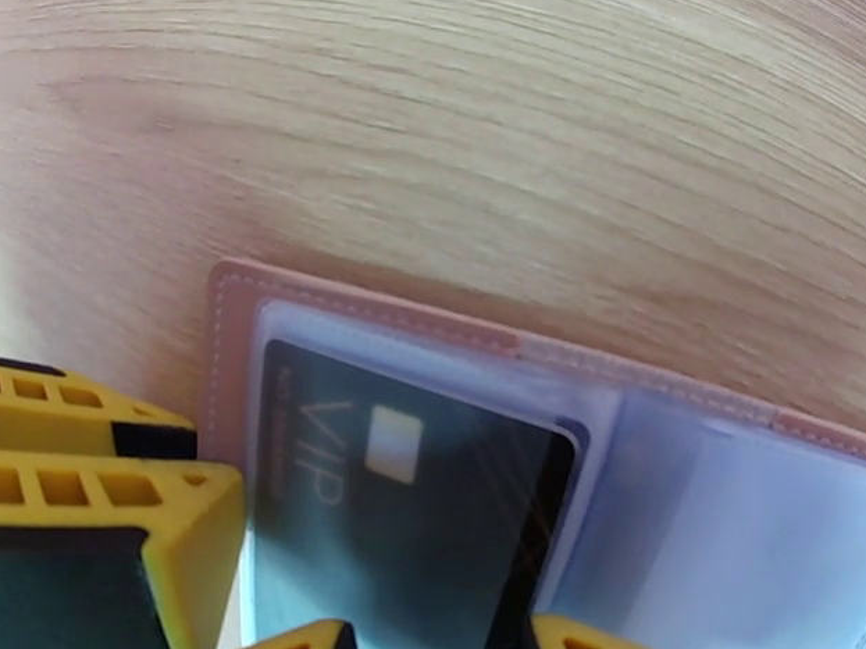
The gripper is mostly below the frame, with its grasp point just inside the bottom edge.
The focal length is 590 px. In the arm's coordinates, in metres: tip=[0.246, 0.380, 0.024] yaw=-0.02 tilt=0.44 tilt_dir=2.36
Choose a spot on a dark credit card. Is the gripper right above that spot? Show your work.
Dark credit card: pixel (410, 513)
Spot straight below the gripper: (446, 629)
Error right in the image ≈ -0.006 m
Error up in the image ≈ 0.023 m
Image right, in the arm's axes = (cos(yaw), sin(yaw)) = (cos(-0.02), sin(-0.02)) = (1.000, -0.020)
Image up, in the arm's axes = (-sin(yaw), cos(yaw)) = (0.020, 1.000)
Move = error right · image right + error up · image up = -0.006 · (1.000, -0.020) + 0.023 · (0.020, 1.000) = (-0.006, 0.023) m
Goal = tip + move = (0.246, 0.380) + (-0.006, 0.023) = (0.240, 0.403) m
Length of the move = √((-0.006)² + 0.023²) = 0.024 m
Lined up (within 0.02 m)? 0.024 ≥ 0.02, so no
